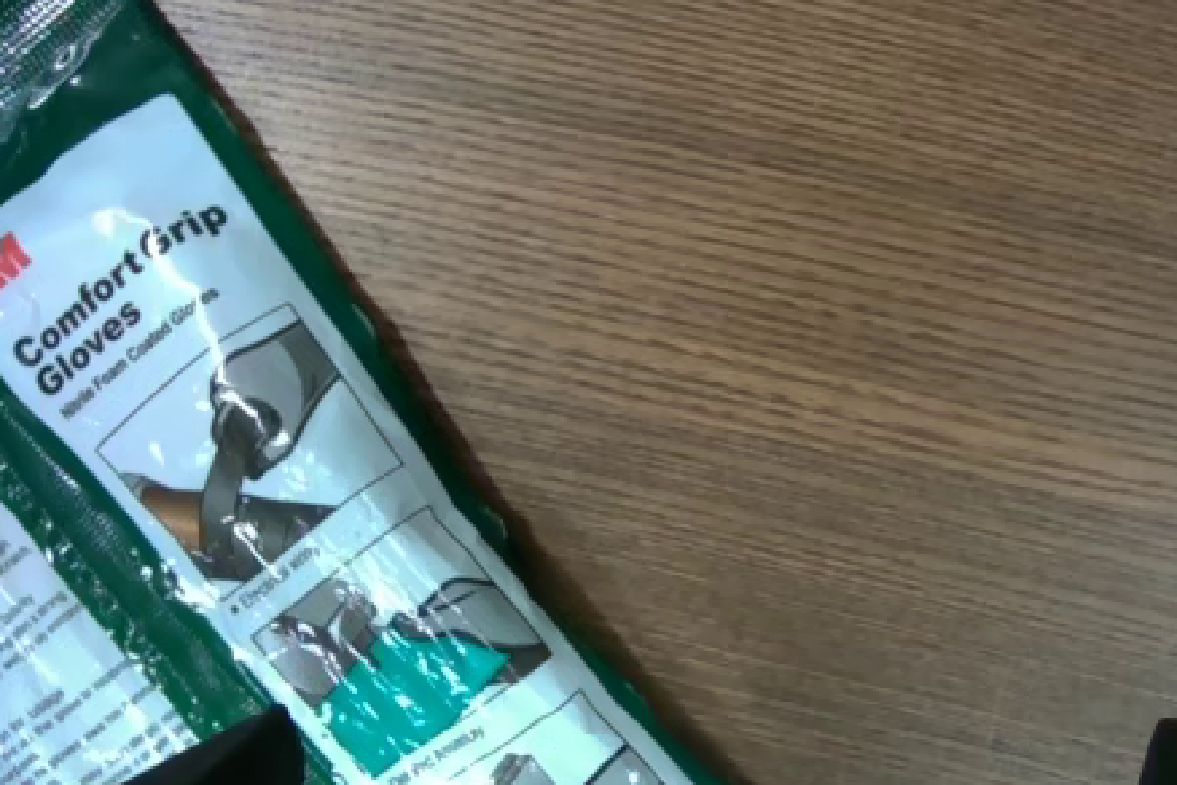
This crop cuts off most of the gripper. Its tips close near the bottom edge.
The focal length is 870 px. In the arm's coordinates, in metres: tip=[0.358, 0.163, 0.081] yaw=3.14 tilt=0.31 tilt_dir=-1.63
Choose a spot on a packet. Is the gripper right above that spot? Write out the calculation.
Packet: at (186, 541)
Going straight down, the gripper lands at: (714, 554)
Gap right in the picture ≈ -0.105 m
Gap up in the picture ≈ 0.005 m
Picture right, in the arm's axes = (cos(yaw), sin(yaw)) = (cos(3.14), sin(3.14)) = (-1.000, 0.002)
Picture up, in the arm's axes = (-sin(yaw), cos(yaw)) = (-0.002, -1.000)
Move = gap right × picture right + gap up × picture up = -0.105 × (-1.000, 0.002) + 0.005 × (-0.002, -1.000) = (0.105, -0.005) m
Target = tip + move = (0.358, 0.163) + (0.105, -0.005) = (0.463, 0.158) m
Length of the move = √(0.105² + (-0.005)²) = 0.105 m
Lined up (within 0.02 m)? 0.105 ≥ 0.02, so no
